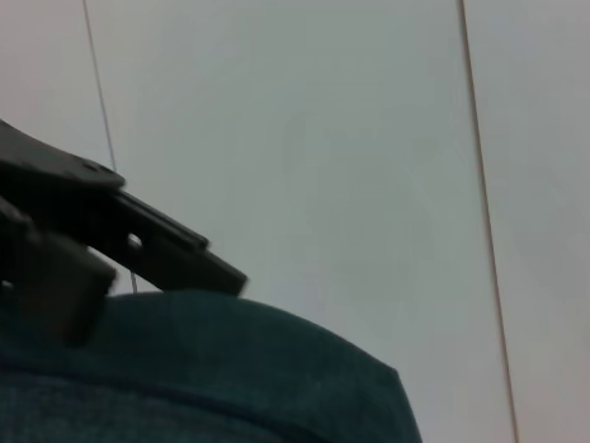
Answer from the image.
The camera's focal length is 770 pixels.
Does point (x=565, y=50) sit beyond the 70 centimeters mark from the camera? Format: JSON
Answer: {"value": false}
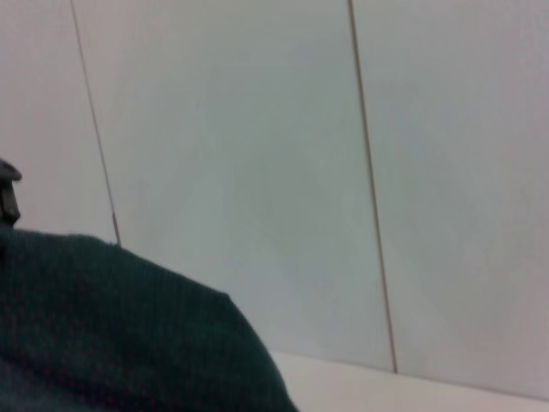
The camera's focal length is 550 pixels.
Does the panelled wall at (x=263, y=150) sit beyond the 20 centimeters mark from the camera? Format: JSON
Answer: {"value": true}
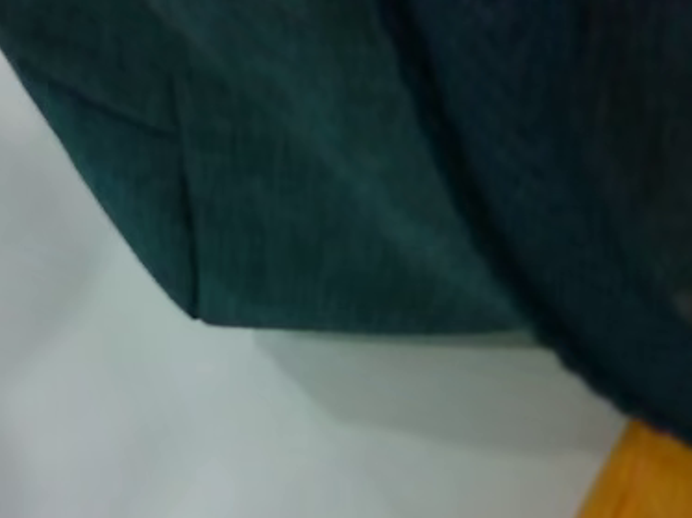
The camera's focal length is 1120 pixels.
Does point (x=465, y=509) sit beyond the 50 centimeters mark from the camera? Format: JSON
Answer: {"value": false}
